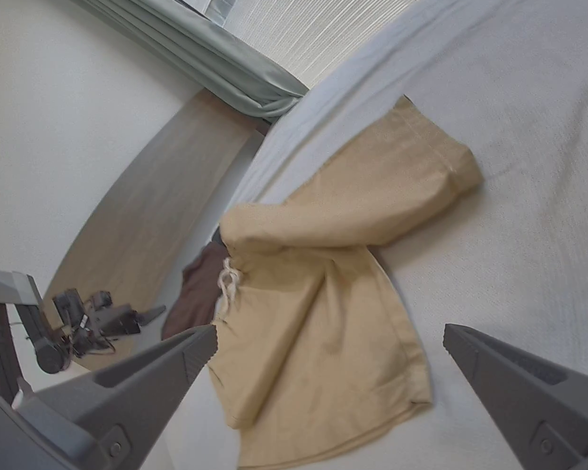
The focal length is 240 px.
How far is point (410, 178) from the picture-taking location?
0.214m

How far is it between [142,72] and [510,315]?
5.538 ft

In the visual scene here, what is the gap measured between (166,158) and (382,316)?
1.191m

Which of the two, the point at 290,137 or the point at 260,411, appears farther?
the point at 290,137

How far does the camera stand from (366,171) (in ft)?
0.977

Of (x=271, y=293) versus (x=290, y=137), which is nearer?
(x=271, y=293)

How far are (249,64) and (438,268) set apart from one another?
1328 millimetres

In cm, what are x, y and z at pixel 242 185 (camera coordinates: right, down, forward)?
(-23.5, -21.5, 107.7)

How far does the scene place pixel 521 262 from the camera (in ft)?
0.342

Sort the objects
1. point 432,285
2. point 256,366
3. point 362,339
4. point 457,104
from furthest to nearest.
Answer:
1. point 256,366
2. point 457,104
3. point 362,339
4. point 432,285

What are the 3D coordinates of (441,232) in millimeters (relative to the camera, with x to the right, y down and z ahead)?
(111, 0, 165)

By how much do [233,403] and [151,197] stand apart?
979 millimetres

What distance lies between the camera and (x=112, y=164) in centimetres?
96.3

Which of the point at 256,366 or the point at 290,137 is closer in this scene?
the point at 256,366

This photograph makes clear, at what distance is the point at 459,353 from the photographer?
7.7cm

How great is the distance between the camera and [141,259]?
92.3 cm

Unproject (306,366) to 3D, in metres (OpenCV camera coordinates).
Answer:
(0.009, 0.125, 0.220)

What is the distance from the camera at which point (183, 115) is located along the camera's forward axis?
3.763 feet

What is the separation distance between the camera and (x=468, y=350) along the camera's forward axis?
2.75 inches

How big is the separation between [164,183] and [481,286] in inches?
46.53

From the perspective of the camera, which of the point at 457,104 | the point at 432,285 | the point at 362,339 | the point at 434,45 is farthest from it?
the point at 434,45

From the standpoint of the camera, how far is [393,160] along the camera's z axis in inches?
10.15

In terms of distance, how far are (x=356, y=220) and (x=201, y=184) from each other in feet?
3.523
